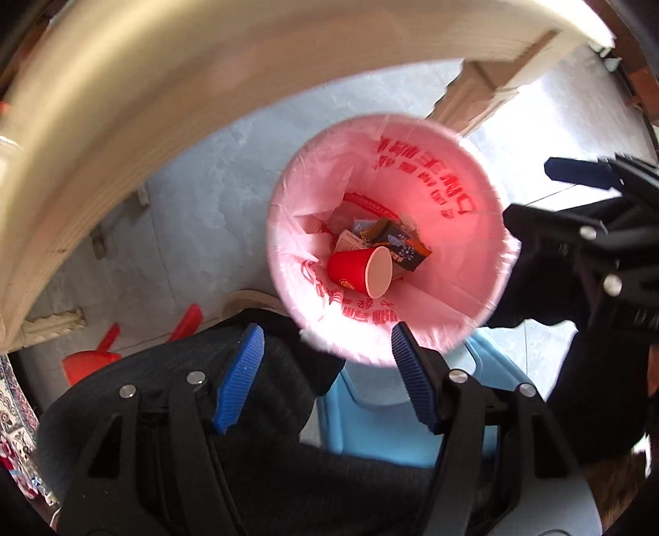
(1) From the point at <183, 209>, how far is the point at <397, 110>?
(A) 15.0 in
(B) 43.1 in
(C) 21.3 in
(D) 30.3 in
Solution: (C)
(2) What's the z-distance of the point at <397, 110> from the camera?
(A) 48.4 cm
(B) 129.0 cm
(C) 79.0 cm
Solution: (A)
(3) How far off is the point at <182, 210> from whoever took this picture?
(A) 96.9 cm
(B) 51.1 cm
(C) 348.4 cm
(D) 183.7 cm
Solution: (B)
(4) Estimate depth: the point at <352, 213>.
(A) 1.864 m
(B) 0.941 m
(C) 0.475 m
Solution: (C)
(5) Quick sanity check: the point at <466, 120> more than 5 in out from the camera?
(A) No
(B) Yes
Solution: (B)
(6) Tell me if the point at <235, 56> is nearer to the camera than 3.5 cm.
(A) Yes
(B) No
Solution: (B)
